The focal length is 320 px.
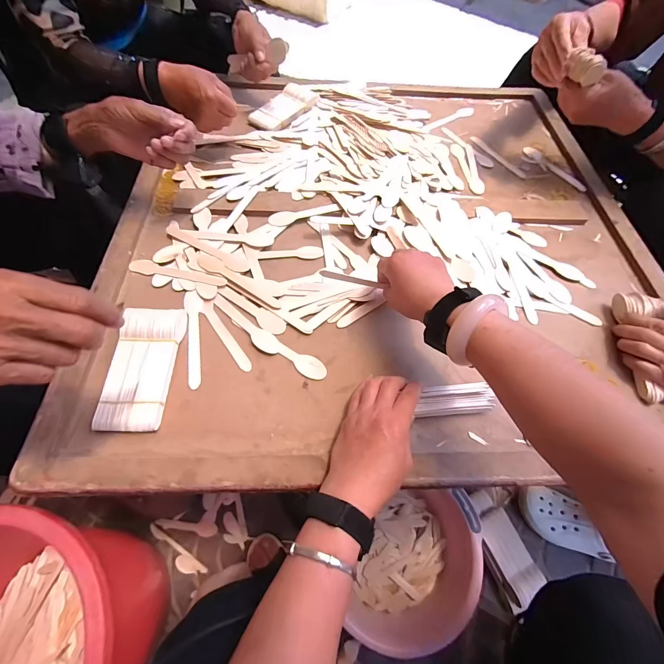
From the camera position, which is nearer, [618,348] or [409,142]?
[618,348]

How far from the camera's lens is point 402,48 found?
1.907 meters

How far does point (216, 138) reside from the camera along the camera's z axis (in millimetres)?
674

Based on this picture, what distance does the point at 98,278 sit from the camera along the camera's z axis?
469 mm

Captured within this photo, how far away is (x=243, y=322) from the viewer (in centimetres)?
45.5

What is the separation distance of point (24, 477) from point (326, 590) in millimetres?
334

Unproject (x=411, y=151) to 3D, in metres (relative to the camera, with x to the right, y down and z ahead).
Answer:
(0.160, -0.365, 0.648)

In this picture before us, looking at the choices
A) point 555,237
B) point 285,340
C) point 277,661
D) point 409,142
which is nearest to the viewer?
point 277,661

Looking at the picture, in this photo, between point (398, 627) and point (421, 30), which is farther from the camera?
point (421, 30)

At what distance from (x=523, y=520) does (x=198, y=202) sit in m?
0.962

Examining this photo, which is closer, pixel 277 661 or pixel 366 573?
pixel 277 661

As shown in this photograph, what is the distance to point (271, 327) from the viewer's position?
1.485 ft

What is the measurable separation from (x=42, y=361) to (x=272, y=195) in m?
0.447

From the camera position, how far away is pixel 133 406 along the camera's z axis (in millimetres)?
379

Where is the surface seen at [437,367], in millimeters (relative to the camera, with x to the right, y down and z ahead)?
(146, 50, 446)

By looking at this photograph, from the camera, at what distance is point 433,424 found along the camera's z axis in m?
0.405

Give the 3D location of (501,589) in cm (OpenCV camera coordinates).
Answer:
(35.4, 53.7, 66.9)

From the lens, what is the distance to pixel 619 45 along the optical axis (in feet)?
2.311

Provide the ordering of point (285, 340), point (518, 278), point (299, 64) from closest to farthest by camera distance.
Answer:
point (285, 340)
point (518, 278)
point (299, 64)

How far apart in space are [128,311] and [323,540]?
0.365 meters

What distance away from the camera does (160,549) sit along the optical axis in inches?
28.25

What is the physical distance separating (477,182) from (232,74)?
58.5 cm

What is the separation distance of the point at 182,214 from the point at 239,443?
402 millimetres
